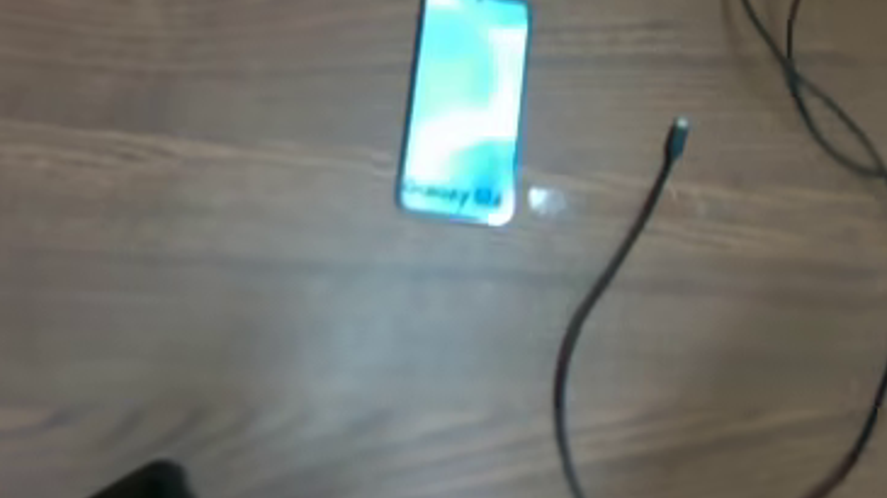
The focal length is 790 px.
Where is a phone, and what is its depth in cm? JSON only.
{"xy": [467, 103], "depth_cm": 52.6}
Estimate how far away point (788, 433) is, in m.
0.559
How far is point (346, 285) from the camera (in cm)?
48.9
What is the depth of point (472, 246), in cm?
51.7
